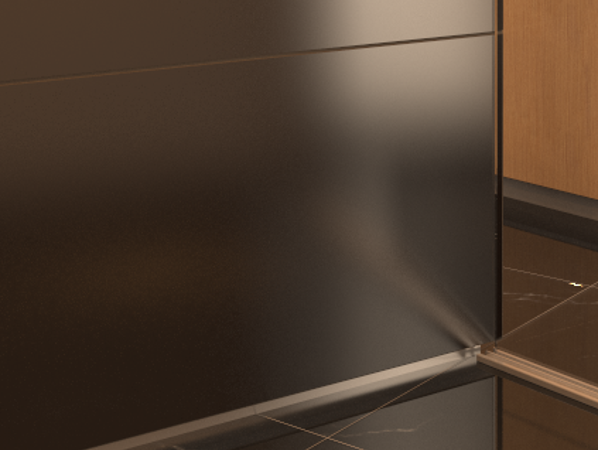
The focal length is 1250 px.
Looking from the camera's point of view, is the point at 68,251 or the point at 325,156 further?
the point at 325,156

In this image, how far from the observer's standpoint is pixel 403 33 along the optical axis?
317cm

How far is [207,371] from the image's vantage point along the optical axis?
316cm

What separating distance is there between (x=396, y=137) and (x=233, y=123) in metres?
0.46

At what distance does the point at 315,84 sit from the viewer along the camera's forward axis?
3099 millimetres

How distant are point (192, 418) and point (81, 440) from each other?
27cm

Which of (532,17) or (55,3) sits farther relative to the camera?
(532,17)

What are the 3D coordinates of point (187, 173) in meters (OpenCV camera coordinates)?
(-0.26, -0.12, 3.01)

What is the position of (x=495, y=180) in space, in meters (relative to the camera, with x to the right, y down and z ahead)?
(0.54, -0.12, 3.41)

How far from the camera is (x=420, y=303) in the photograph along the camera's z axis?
3404 millimetres

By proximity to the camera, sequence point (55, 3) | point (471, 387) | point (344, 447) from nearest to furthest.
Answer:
point (55, 3), point (344, 447), point (471, 387)

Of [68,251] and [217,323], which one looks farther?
[217,323]

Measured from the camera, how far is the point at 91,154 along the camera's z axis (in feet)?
9.49

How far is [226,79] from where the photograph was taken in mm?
2992

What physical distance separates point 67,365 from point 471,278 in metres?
1.11

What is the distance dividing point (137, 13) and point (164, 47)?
100mm

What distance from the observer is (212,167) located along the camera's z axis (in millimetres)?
3031

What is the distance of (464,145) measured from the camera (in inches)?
132

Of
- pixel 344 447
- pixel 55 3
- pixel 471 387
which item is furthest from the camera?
pixel 471 387

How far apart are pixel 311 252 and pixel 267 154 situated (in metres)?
0.29

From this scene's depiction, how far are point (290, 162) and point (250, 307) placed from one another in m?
0.37

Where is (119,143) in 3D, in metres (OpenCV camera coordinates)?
(-0.40, -0.19, 2.91)

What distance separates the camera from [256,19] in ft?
9.80
